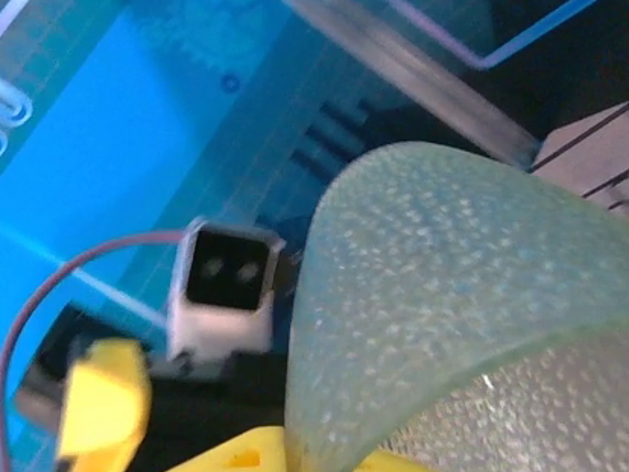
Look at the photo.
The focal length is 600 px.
How much more depth does the spot at pixel x=435, y=415 have than the cup at x=520, y=330? Round it.
Answer: 7cm
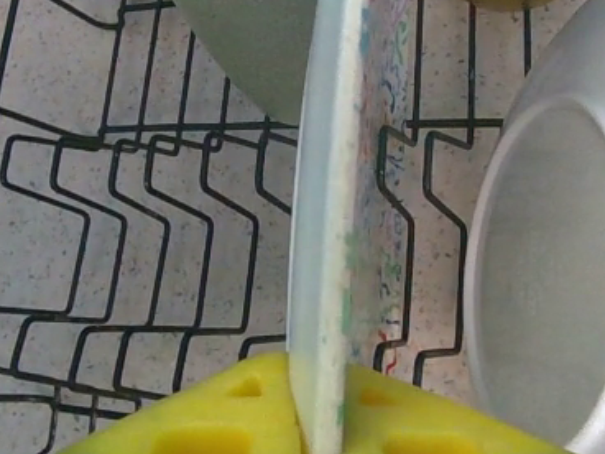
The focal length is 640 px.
How much more depth does the spot at pixel x=566, y=51 have than the squiggle-patterned plate at x=350, y=96? Round it.
Answer: 14cm
